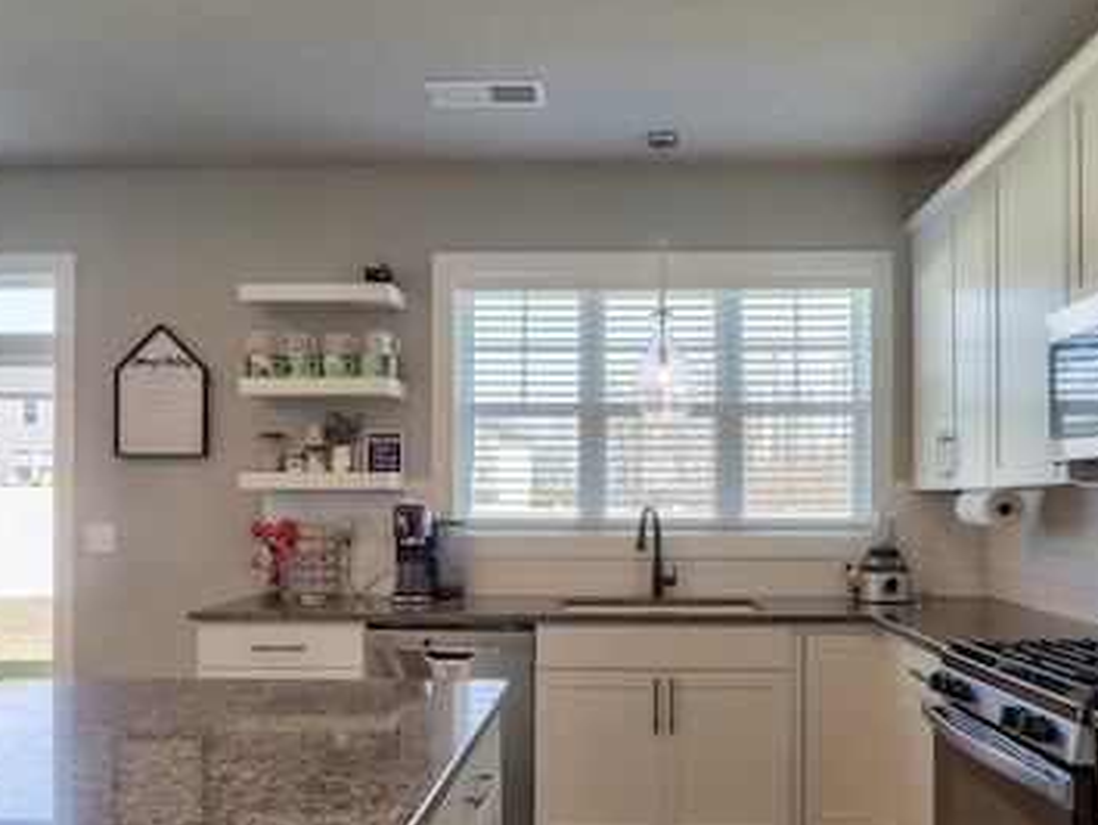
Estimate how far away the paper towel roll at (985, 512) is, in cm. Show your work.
Endpoints: (954, 509), (1025, 509)
Physical size ≈ 22.5 cm
Apparent size = 1025 − 954 = 71 px
Focal length ≈ 910 px
Distance = focal length × physical size ÷ apparent size = 910 × 22.5 ÷ 71 = 288.4 cm
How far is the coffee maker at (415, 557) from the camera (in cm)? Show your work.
Endpoints: (415, 501), (415, 602)
Physical size ≈ 38.4 cm
Apparent size = 602 − 501 = 101 px
Distance = focal length × physical size ÷ apparent size = 910 × 38.4 ÷ 101 = 346.0 cm
